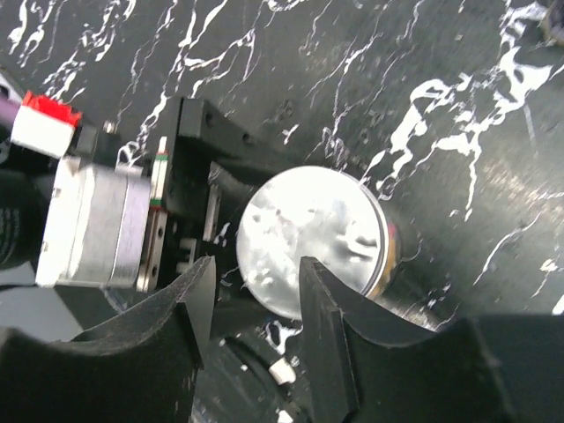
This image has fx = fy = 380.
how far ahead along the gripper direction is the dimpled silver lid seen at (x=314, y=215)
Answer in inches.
1.9
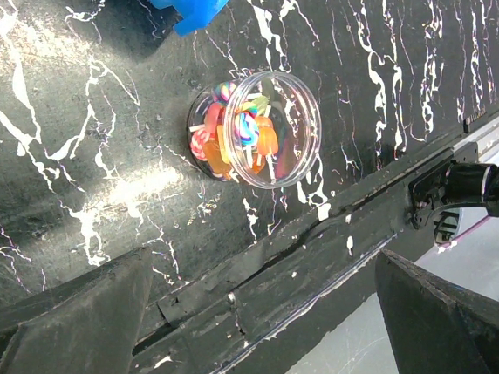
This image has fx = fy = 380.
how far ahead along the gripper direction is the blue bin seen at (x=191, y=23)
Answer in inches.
6.2
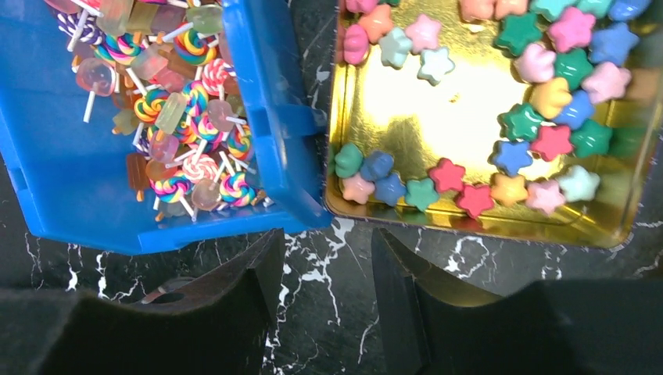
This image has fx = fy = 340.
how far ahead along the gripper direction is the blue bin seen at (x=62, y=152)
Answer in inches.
2.5
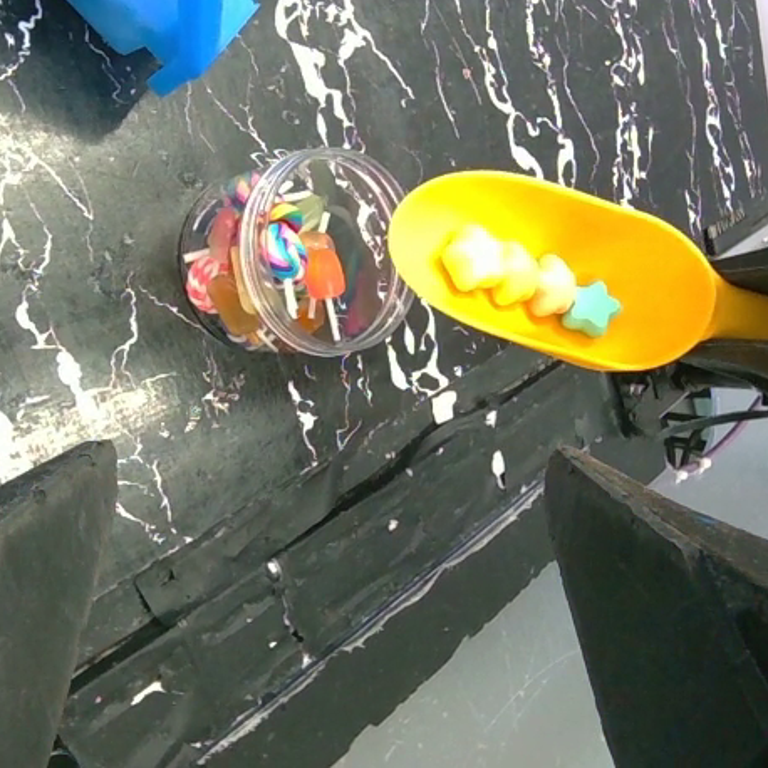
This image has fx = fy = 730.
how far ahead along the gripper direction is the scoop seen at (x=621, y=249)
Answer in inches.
5.0
